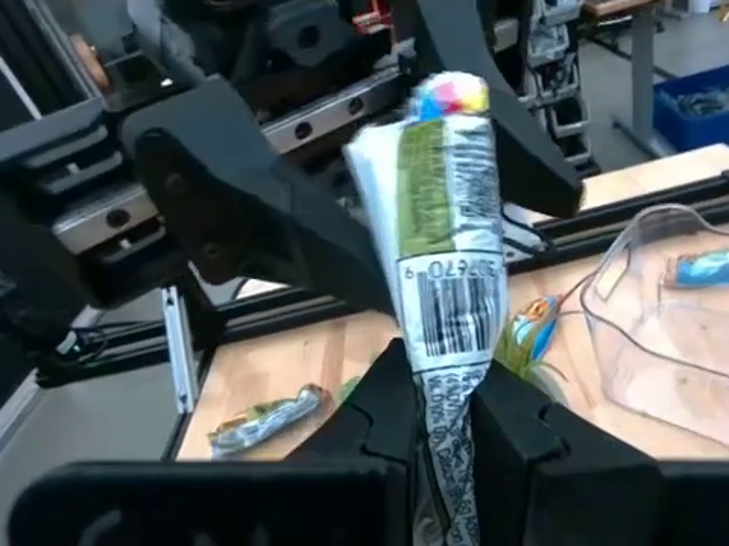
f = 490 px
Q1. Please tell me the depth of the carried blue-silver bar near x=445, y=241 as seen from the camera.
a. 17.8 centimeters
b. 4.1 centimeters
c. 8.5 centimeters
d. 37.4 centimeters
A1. c

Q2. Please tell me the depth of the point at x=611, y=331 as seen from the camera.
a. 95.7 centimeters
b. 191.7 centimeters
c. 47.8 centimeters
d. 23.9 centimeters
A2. c

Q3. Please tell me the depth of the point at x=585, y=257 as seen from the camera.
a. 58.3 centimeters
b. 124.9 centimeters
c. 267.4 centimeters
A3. a

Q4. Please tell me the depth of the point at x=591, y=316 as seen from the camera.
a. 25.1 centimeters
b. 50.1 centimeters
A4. b

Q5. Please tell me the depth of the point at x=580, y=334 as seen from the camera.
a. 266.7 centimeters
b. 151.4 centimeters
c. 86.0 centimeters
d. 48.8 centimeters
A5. d

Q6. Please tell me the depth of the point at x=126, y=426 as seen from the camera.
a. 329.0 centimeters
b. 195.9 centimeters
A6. b

